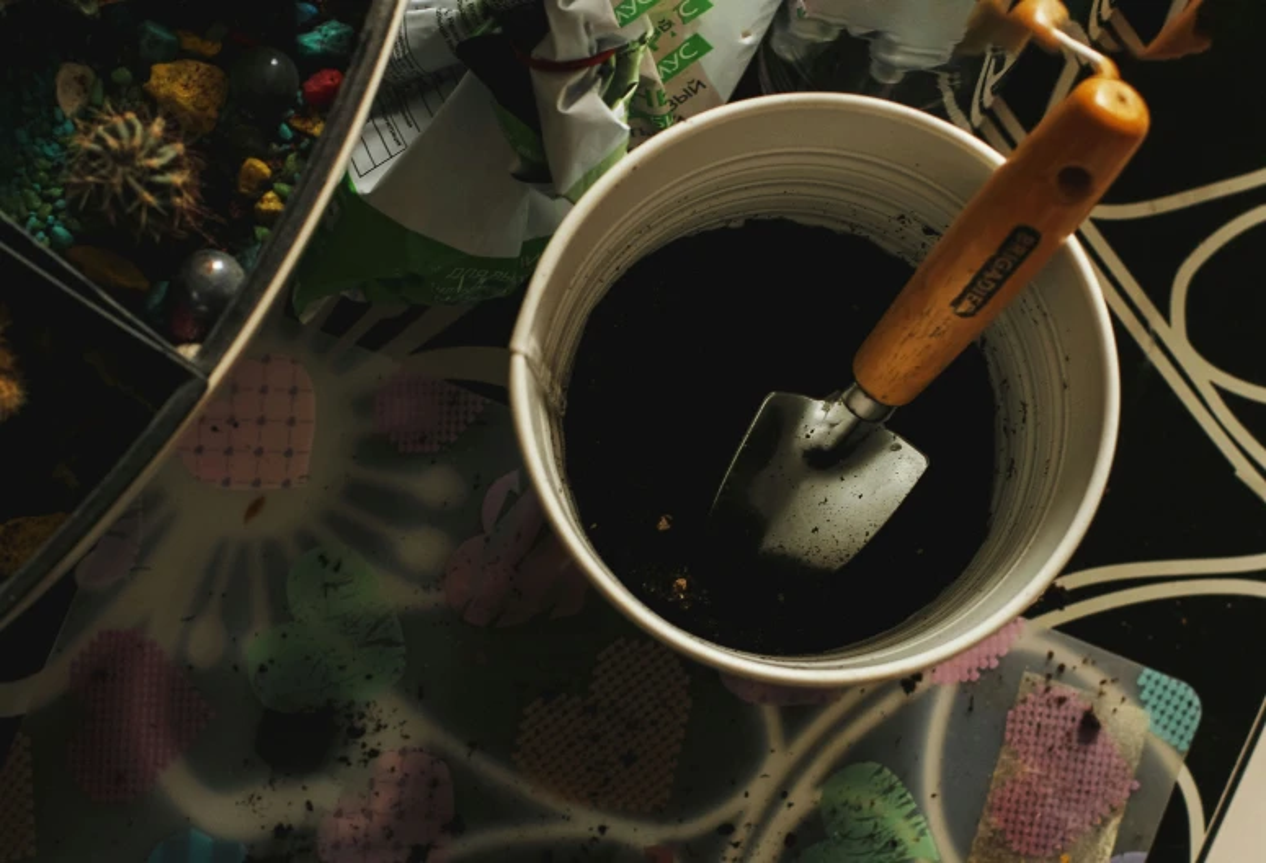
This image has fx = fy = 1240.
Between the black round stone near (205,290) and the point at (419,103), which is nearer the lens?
the black round stone near (205,290)
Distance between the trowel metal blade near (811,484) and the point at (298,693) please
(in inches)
9.3 in
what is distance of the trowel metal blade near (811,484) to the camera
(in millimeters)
484 mm
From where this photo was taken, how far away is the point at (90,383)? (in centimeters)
41.9 cm
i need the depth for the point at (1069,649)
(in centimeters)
54.8 cm
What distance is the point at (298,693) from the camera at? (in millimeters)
530 mm
